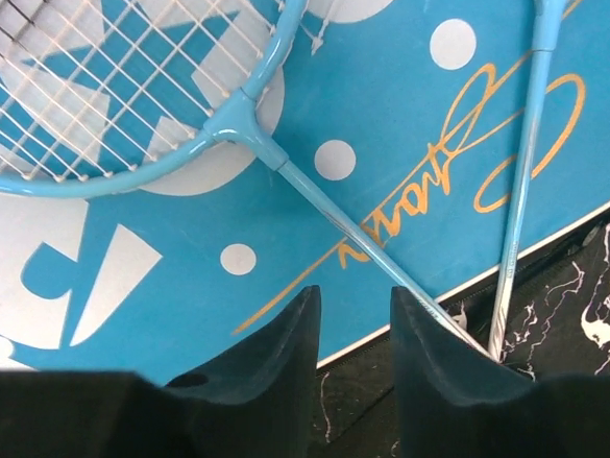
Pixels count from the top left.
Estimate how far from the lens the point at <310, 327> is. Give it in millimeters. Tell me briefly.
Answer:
The point at <310, 327> is at a depth of 113 mm.
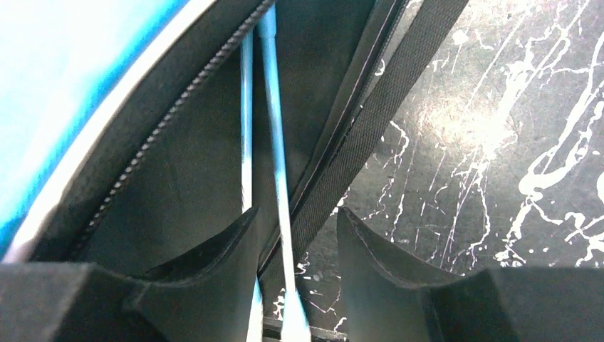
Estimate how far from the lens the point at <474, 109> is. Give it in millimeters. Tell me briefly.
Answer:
The point at <474, 109> is at a depth of 173 mm.
